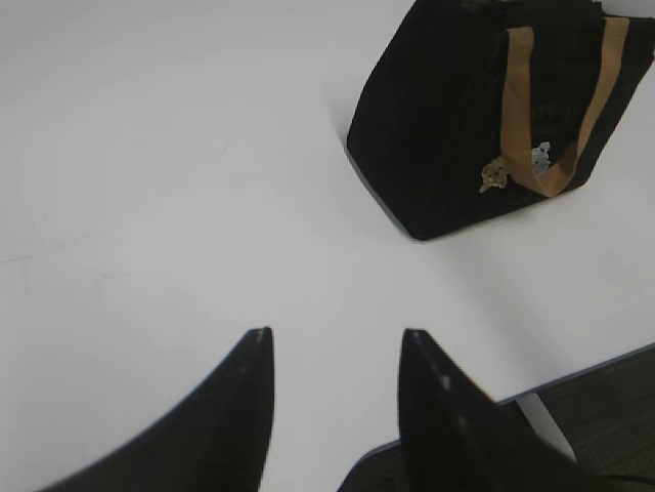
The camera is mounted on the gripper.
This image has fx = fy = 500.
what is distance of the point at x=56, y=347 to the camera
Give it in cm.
35.3 centimeters, roughly.
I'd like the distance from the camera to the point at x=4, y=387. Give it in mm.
That's 331 millimeters.
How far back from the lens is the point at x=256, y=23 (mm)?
It's 683 millimeters away.
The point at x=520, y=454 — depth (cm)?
I'd estimate 7.1 centimeters.
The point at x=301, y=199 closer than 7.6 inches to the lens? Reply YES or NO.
NO
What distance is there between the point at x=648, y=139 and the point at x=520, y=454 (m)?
It's about 0.611 meters.
